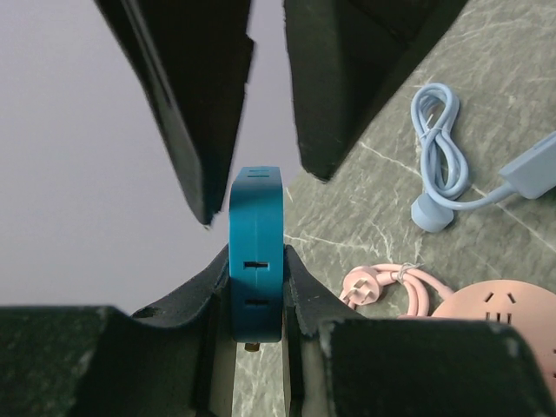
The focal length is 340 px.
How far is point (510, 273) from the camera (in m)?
0.255
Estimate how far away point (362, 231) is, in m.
0.413
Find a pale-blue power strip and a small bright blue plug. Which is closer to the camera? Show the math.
Pale-blue power strip: at (534, 169), depth ≈ 24.4 cm
Small bright blue plug: at (256, 252), depth ≈ 10.5 cm
Comparison: 10.5 < 24.4
Closer to the camera: small bright blue plug
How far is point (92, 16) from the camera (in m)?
0.496
